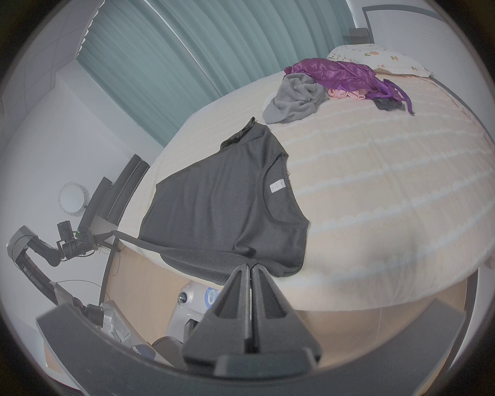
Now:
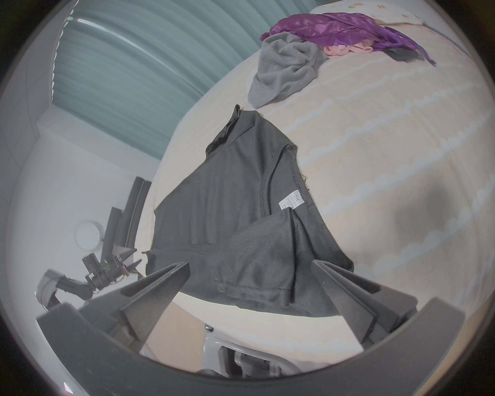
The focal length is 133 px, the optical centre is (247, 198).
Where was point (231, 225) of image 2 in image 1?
[233, 197]
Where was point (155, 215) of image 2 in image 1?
[156, 188]
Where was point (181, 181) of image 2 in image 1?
[190, 164]
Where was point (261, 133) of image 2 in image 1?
[267, 142]
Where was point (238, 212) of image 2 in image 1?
[240, 189]
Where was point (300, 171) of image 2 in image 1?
[287, 169]
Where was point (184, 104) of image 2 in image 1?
[200, 100]
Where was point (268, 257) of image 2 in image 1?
[257, 215]
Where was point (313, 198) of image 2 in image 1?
[291, 185]
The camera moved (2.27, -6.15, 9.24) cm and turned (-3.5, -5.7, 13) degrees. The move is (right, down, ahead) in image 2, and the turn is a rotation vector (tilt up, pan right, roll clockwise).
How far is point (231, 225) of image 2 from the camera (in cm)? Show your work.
In image 1: (233, 197)
Lens distortion: small
Corrected for the turn = (233, 197) rotated by (3.5, 5.7, -13) degrees = (245, 191)
Shift in y = 191 − 225 = -34 px
Pixels from centre = 191 − 198 = -7 px
Depth = (focal length × move down − pixels from centre × move ahead) ÷ shift = (133 × (-6.15) − (-7) × 9.24) ÷ (-34) = (-817.95 − (-64.68)) ÷ (-34) = -753.27 ÷ (-34) = 22.2 cm
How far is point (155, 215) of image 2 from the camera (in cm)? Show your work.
In image 1: (156, 188)
Lens distortion: too large to triangulate
Depth by eye ≈ 52.7 cm
